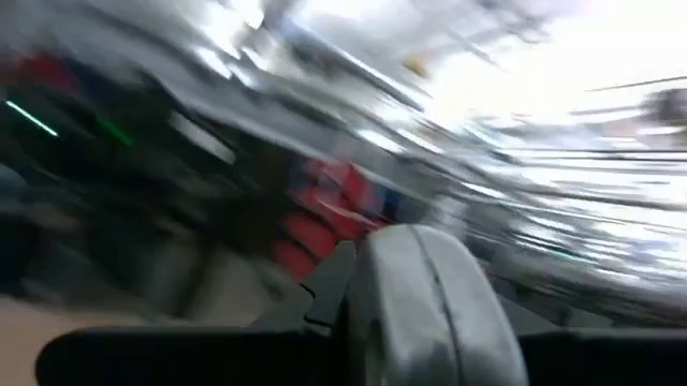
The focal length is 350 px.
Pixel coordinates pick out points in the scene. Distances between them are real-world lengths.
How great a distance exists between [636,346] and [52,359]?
0.195 feet

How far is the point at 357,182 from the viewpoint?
3.101m

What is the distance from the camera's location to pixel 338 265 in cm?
8.5

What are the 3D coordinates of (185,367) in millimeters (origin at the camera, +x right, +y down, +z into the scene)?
(-16, 18, 35)

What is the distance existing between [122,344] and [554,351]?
0.047m

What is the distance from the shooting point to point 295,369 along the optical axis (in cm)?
3.6

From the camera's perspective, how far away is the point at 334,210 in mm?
2995

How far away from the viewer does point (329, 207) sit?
298.0 centimetres

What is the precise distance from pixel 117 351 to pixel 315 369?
0.021 metres

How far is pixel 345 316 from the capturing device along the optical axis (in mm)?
68

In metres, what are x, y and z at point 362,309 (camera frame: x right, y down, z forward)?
(0.003, 0.022, 0.066)

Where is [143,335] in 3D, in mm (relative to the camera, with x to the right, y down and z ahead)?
(-20, 14, 35)

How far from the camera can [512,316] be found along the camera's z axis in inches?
2.44

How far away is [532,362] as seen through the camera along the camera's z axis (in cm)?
4.4

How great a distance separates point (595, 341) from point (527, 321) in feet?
0.089

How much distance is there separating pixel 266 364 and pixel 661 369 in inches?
1.60

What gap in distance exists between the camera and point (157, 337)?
0.035 metres
